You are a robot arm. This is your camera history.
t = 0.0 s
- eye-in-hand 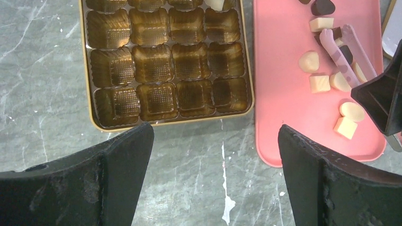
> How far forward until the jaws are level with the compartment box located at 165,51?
roughly 5.9 in
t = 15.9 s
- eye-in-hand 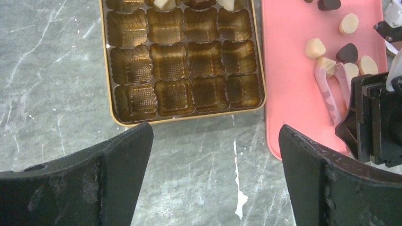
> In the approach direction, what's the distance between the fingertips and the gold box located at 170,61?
roughly 6.0 in
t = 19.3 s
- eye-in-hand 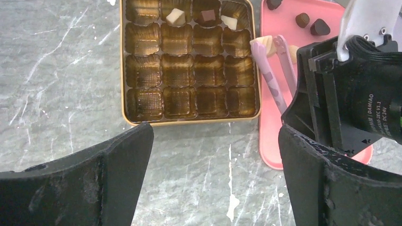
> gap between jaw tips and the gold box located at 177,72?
roughly 8.3 in
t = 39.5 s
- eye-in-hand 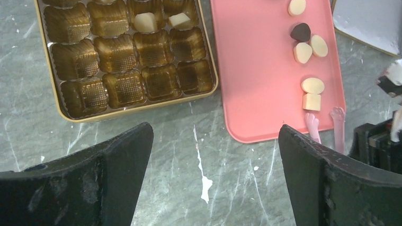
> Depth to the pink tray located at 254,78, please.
roughly 14.4 in
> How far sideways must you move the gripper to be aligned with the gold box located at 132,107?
left by 3.9 in
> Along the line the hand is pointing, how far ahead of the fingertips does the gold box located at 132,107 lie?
roughly 3.1 in
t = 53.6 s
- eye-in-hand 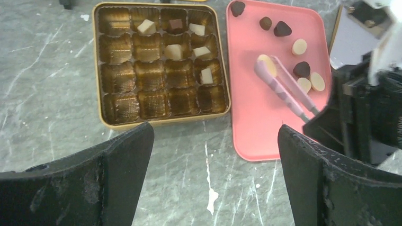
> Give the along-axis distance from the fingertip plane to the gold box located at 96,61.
roughly 5.9 in
